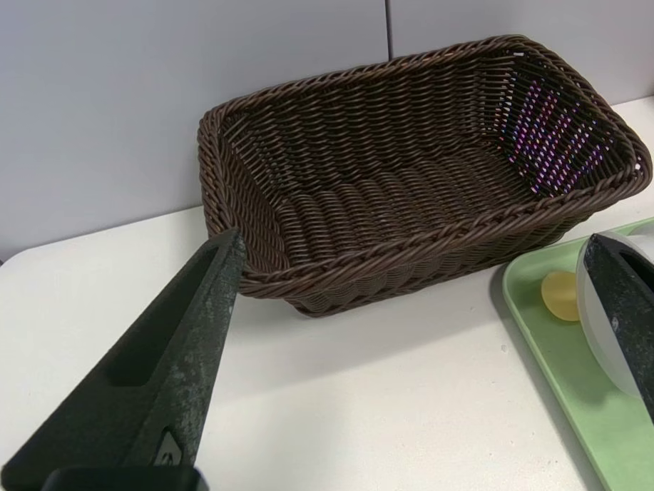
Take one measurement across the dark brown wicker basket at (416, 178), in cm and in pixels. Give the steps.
Physical size ~ 29.9 cm
Edges: (206, 227), (615, 112)
Apparent size = sqrt((615 - 206)**2 + (227 - 112)**2) = 425 px
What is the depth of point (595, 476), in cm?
28.2
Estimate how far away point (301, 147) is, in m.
0.41
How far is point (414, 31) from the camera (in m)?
0.38
